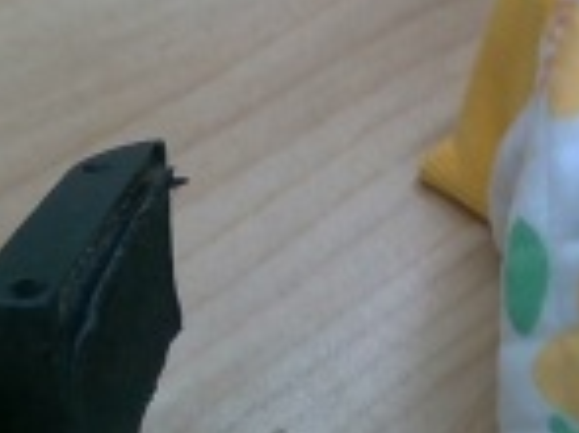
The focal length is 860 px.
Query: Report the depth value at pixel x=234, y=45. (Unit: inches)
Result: 7.2 inches
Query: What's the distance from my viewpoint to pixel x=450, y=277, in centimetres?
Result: 15.9 centimetres
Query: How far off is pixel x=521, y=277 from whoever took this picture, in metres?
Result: 0.103 metres
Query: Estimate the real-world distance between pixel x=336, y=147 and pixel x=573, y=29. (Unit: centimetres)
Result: 6.4 centimetres
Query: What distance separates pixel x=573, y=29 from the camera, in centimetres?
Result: 11.6 centimetres
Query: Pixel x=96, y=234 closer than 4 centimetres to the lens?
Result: Nope
